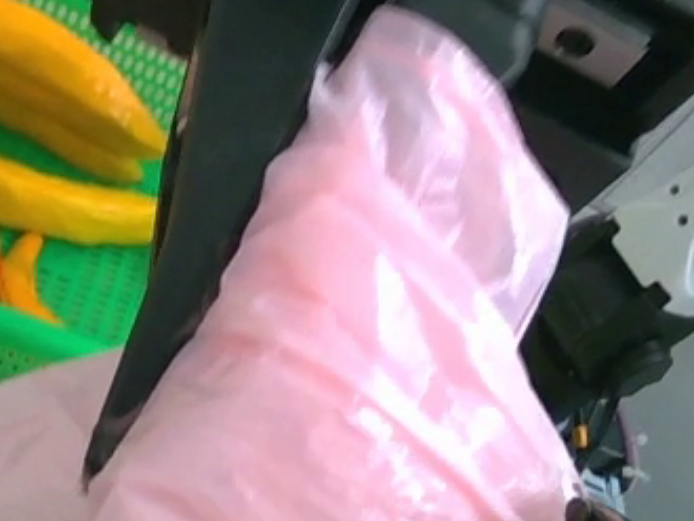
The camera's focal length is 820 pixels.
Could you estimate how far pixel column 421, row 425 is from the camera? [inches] Depth: 3.7 in.
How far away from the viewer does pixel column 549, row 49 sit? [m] Roughly 0.137 m.
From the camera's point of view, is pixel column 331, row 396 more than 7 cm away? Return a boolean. True
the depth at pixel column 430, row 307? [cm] Estimated at 10.0 cm.
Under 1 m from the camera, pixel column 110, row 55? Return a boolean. True
